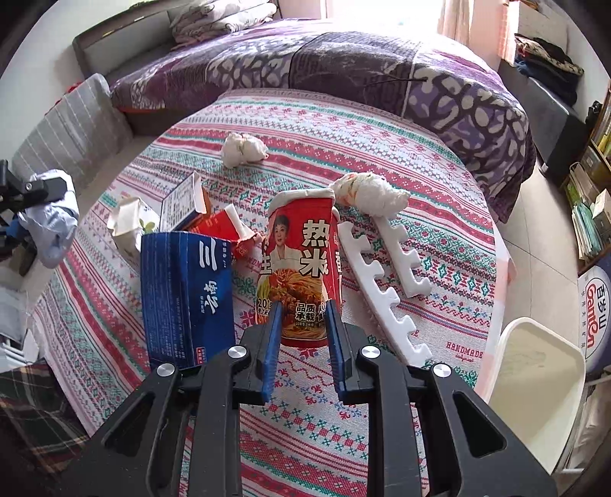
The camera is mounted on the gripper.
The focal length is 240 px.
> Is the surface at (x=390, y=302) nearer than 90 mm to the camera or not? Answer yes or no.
no
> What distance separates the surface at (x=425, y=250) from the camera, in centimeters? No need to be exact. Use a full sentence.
From the lens, the surface at (x=425, y=250) is about 21 cm away.
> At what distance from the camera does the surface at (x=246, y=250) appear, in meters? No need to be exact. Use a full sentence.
The distance from the camera to the surface at (x=246, y=250) is 0.21 m.
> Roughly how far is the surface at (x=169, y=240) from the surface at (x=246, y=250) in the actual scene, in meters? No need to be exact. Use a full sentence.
The distance of the surface at (x=169, y=240) from the surface at (x=246, y=250) is about 0.08 m.
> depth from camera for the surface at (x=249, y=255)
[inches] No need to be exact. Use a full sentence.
In camera coordinates, the surface at (x=249, y=255) has a depth of 9 in.
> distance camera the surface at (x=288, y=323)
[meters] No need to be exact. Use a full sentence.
Relative to the camera, the surface at (x=288, y=323) sits at a depth of 0.11 m.
